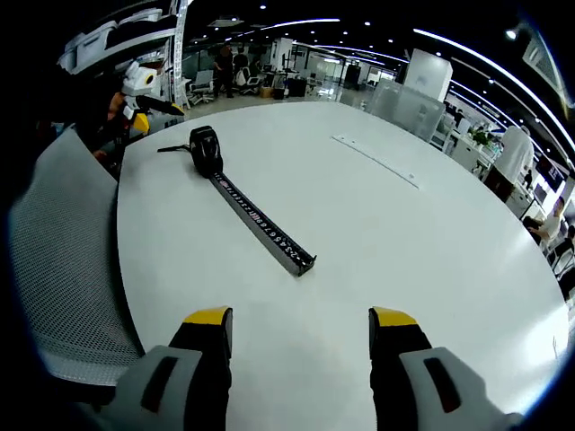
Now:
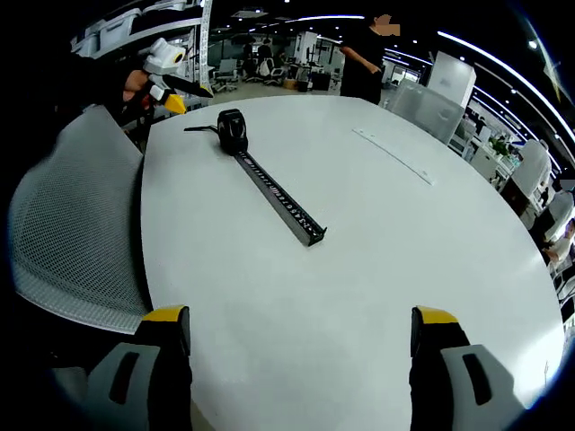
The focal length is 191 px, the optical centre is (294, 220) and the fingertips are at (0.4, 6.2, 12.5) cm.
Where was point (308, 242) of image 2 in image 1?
[297, 272]
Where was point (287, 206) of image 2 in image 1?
[270, 233]
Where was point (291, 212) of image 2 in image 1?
[275, 240]
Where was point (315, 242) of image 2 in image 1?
[305, 272]
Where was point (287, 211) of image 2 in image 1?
[271, 240]
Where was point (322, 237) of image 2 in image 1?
[311, 266]
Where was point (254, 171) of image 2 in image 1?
[231, 195]
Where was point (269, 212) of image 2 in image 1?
[251, 240]
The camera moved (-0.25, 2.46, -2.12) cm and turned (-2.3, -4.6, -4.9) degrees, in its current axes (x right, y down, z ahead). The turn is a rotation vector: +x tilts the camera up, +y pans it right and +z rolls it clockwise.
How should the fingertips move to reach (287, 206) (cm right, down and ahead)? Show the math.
Match in image 1: (270, 233)
Lens distortion: small
Without the rotation = (270, 233) rotated by (2.3, 4.6, 4.9) degrees = (285, 224)
Shift in y = 224 - 206 = 18 px
Pixels from centre = 224 - 220 = 4 px
Depth = (focal length * move down - pixels from centre * move ahead) / shift = (191 * 2.46 - 4 * (-2.12)) / 18 = (469.86 - (-8.48)) / 18 = 478.34 / 18 = 26.6 cm
Right of the camera ~ -1.0 cm
Down from the camera ~ -2.1 cm
Offset = (right, down, depth) - fingertips = (-1.0, -2.1, 26.6) - (0.4, 6.2, 12.5) = (-1.4, -8.3, 14.1) cm
Between the fingers? no
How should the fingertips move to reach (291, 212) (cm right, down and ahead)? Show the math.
Match in image 1: (275, 240)
Lens distortion: small
Without the rotation = (275, 240) rotated by (2.3, 4.6, 4.9) degrees = (289, 231)
Shift in y = 231 - 212 = 19 px
Pixels from centre = 231 - 220 = 11 px
Depth = (focal length * move down - pixels from centre * move ahead) / shift = (191 * 2.46 - 11 * (-2.12)) / 19 = (469.86 - (-23.32)) / 19 = 493.18 / 19 = 26.0 cm
Right of the camera = (x - centre x) * depth / focal length = (291 - 294) * 26.0 / 191 = -0.4 cm
Down from the camera = (y - centre y) * depth / focal length = (212 - 220) * 26.0 / 191 = -1.1 cm
Offset = (right, down, depth) - fingertips = (-0.4, -1.1, 26.0) - (0.4, 6.2, 12.5) = (-0.8, -7.3, 13.5) cm
Between the fingers? no
